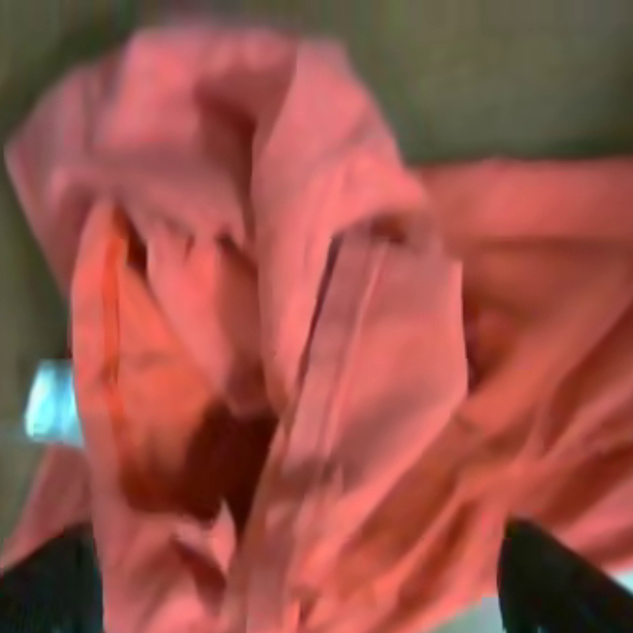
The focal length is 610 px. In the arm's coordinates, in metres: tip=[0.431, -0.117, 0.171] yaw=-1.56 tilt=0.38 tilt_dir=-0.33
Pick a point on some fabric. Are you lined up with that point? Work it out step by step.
Fabric: at (404, 353)
Spot straight below the gripper: (252, 378)
Error right in the picture ≈ 0.060 m
Error up in the picture ≈ 0.012 m
Picture right, in the arm's axes = (cos(yaw), sin(yaw)) = (cos(-1.56), sin(-1.56)) = (0.011, -1.000)
Picture up, in the arm's axes = (-sin(yaw), cos(yaw)) = (1.000, 0.011)
Move = error right · picture right + error up · picture up = 0.060 · (0.011, -1.000) + 0.012 · (1.000, 0.011) = (0.013, -0.060) m
New position = tip + move = (0.431, -0.117) + (0.013, -0.060) = (0.444, -0.177) m
Distance to move = √(0.013² + (-0.060)²) = 0.061 m
Lined up (within 0.02 m)? 0.061 ≥ 0.02, so no
